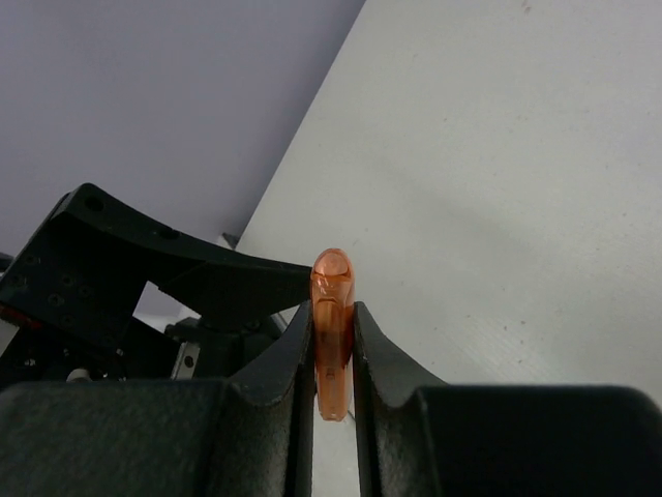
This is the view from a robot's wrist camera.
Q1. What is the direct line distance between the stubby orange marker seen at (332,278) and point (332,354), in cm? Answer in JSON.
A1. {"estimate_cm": 2.5}

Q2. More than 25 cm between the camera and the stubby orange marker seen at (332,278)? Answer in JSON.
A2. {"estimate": false}

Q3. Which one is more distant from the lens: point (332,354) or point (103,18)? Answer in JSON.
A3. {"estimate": "point (103,18)"}

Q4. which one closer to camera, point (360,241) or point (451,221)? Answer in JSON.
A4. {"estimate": "point (451,221)"}

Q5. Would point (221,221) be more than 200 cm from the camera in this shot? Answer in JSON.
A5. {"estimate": false}

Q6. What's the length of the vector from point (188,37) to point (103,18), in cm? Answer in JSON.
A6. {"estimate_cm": 10.6}

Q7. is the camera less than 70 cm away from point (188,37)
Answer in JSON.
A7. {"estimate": true}

